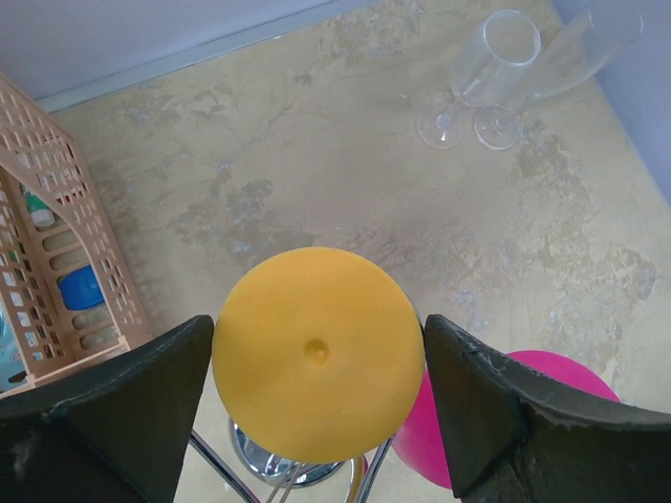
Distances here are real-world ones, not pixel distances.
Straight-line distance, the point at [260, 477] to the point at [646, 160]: 0.698 m.
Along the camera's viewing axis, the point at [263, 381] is 0.137 m out.
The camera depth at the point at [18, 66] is 0.445 m.
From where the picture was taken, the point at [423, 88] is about 0.558 m away.
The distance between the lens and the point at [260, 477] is 0.437 m.
